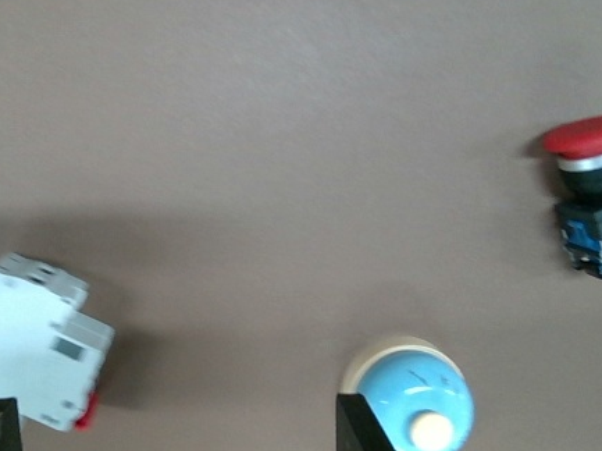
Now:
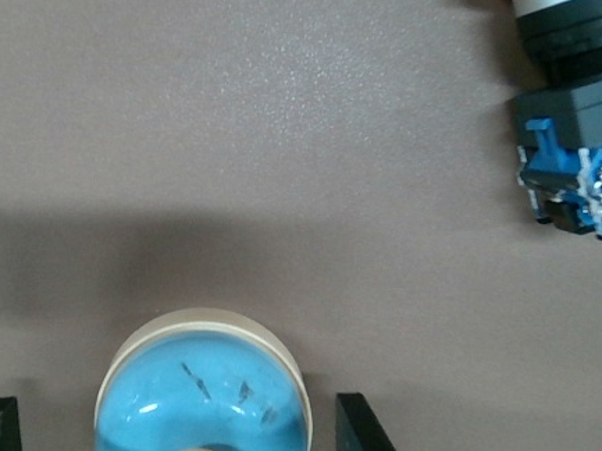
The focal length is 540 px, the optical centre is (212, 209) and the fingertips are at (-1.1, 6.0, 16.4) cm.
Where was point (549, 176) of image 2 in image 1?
[582, 249]
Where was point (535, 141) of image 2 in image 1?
[573, 230]
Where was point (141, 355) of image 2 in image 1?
[380, 366]
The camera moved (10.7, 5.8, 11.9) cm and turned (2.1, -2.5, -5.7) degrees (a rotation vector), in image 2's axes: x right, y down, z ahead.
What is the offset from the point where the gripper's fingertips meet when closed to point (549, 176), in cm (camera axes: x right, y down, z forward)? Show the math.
In image 1: (582, 249)
Lens distortion: small
Corrected for the turn = (582, 249) rotated by (-2.1, 2.5, 5.7) degrees = (612, 310)
Disparity in y = 310 - 176 = 134 px
Pixels from centre = 310 - 209 = 101 px
Depth = (focal length · move down - pixels from centre · move ahead) / disparity = (540 · 5.8 - 101 · 11.9) / 134 = (3132 - 1201.9) / 134 = 1930.1 / 134 = 14.4 cm
Right of the camera = (x - centre x) · depth / focal length = (549 - 212) · 14.4 / 540 = 9.0 cm
Down from the camera = (y - centre y) · depth / focal length = (176 - 209) · 14.4 / 540 = -0.9 cm
From the fingertips = (right, down, depth) - fingertips = (9.0, -0.9, 14.4) - (-1.1, 6.0, 16.4) = (10.1, -6.9, -2.0) cm
Between the fingers? no
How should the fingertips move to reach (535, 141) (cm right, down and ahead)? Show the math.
In image 1: (573, 230)
Lens distortion: small
Corrected for the turn = (573, 230) rotated by (-2.1, 2.5, 5.7) degrees = (604, 289)
Disparity in y = 289 - 141 = 148 px
Pixels from centre = 289 - 209 = 80 px
Depth = (focal length · move down - pixels from centre · move ahead) / disparity = (540 · 5.8 - 80 · 11.9) / 148 = (3132 - 952) / 148 = 2180 / 148 = 14.7 cm
Right of the camera = (x - centre x) · depth / focal length = (535 - 212) · 14.7 / 540 = 8.8 cm
Down from the camera = (y - centre y) · depth / focal length = (141 - 209) · 14.7 / 540 = -1.9 cm
From the fingertips = (right, down, depth) - fingertips = (8.8, -1.9, 14.7) - (-1.1, 6.0, 16.4) = (9.9, -7.9, -1.7) cm
Between the fingers? no
